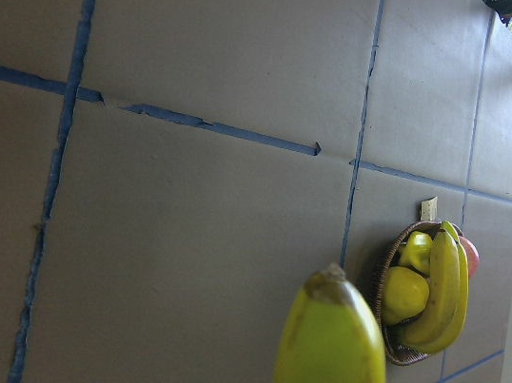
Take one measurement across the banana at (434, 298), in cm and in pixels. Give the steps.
Actual size ≈ 15.7 cm
Opposite edges: (413, 348), (456, 248)
Apparent size = √((456 − 413)² + (348 − 248)²) = 109 px
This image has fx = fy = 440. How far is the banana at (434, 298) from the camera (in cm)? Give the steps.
Distance from the camera = focal length × actual size ÷ apparent size = 440 × 15.7 ÷ 109 = 63.4 cm
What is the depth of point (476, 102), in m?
0.944
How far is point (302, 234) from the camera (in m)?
0.562
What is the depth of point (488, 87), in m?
0.988
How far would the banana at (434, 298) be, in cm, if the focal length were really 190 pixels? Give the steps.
Distance from the camera = focal length × actual size ÷ apparent size = 190 × 15.7 ÷ 109 = 27.4 cm
